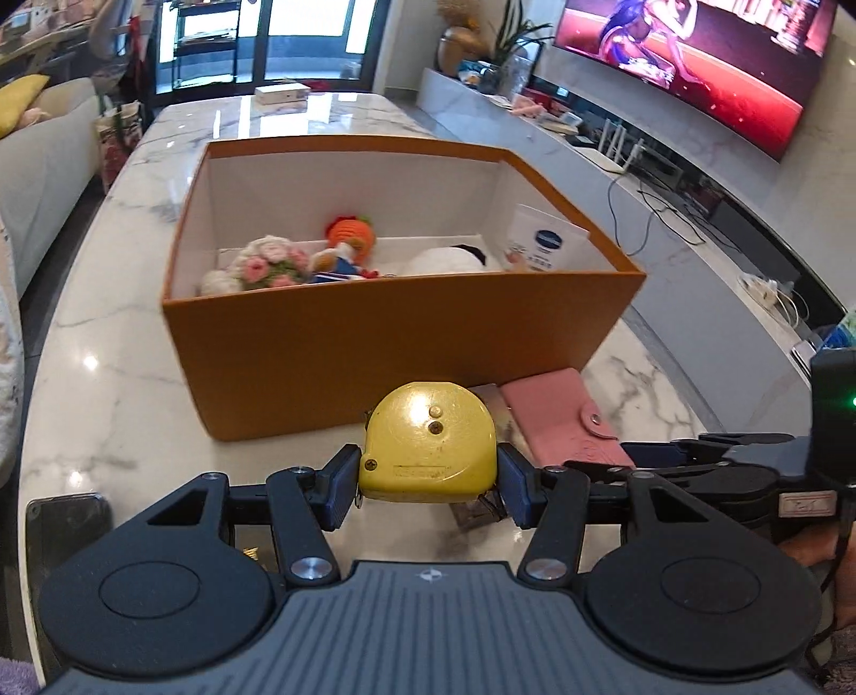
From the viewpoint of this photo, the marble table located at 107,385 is 22.5 centimeters away.
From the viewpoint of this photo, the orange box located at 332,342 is 19.3 centimeters away.
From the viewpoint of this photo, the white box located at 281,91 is 71.1 centimeters away.
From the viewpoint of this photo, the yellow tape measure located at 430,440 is 14.3 centimeters away.
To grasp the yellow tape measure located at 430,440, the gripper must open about 4.9 centimeters.
